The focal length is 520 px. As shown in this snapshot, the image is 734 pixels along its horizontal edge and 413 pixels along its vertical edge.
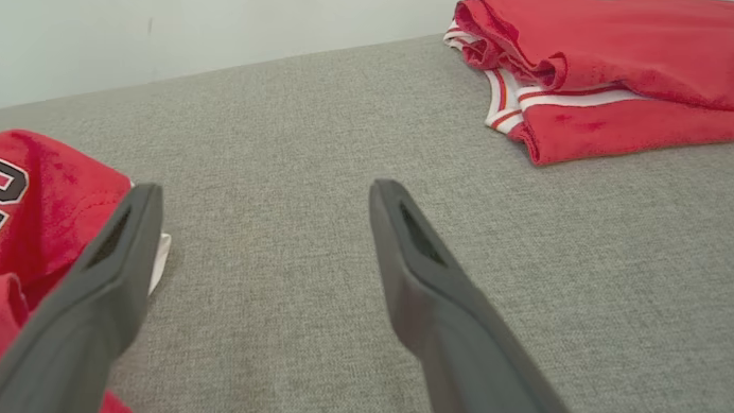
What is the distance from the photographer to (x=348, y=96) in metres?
0.330

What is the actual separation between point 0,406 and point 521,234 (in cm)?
19.9

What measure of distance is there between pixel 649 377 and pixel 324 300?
0.356 feet

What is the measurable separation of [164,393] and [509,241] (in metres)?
0.145

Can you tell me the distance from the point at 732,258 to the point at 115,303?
0.221 metres

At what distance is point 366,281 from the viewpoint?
0.208 m

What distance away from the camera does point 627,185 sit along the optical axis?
24.7 cm

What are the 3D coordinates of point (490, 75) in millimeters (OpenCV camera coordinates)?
(74, -80, 326)

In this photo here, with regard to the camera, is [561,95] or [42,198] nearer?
[42,198]

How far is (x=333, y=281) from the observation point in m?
0.208

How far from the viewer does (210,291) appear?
0.205 metres

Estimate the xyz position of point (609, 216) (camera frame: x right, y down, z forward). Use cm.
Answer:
(9.9, 0.3, 23.1)

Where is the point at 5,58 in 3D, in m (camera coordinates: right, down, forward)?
(-0.415, -0.171, 0.531)

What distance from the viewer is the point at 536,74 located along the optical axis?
0.911 feet

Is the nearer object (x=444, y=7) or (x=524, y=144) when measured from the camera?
(x=524, y=144)

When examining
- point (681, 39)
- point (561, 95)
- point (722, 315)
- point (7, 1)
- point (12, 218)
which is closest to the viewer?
point (12, 218)

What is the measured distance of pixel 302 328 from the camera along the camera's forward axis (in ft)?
0.632

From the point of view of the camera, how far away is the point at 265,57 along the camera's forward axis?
22.89 inches

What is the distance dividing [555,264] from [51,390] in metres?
0.188

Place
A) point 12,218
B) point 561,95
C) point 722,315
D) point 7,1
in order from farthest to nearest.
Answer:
1. point 7,1
2. point 561,95
3. point 722,315
4. point 12,218

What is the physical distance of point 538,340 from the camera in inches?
7.41

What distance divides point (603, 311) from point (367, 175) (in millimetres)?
115

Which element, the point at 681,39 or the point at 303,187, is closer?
the point at 303,187
